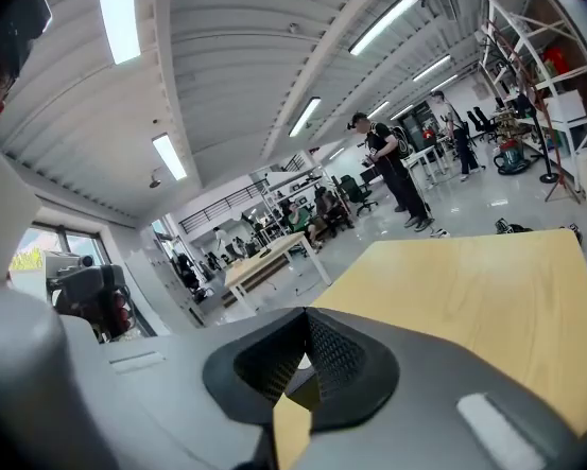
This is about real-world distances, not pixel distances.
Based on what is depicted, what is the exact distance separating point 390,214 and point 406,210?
34.7 centimetres

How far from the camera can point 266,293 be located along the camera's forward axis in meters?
2.86

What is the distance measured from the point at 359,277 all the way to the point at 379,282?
0.255 feet

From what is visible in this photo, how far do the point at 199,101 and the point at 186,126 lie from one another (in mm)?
447

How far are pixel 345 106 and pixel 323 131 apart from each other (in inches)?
38.10

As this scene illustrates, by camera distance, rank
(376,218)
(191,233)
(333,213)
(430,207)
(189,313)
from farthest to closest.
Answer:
(191,233), (333,213), (376,218), (189,313), (430,207)

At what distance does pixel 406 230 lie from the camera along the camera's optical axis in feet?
6.26

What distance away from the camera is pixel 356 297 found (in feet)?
1.25

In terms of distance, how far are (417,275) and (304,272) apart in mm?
2561

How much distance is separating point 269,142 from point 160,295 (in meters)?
3.88

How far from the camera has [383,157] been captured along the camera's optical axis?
158.2 centimetres

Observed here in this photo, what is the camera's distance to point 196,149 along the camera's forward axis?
7.886ft

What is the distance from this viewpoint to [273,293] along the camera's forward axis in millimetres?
2686

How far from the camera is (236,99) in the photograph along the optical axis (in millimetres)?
1829

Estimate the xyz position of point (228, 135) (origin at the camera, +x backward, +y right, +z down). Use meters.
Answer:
(-2.567, -1.211, -1.806)

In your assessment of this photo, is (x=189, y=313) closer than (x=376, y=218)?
Yes

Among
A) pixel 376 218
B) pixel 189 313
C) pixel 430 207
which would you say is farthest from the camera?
pixel 376 218

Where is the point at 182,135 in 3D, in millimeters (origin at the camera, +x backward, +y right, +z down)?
(-1682, -1481, -1278)

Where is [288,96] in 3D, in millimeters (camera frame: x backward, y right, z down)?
(-2290, -134, -2440)

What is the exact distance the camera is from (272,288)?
2.97 m

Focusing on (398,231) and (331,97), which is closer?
(398,231)

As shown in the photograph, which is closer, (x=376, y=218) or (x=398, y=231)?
(x=398, y=231)

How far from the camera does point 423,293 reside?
25.7cm
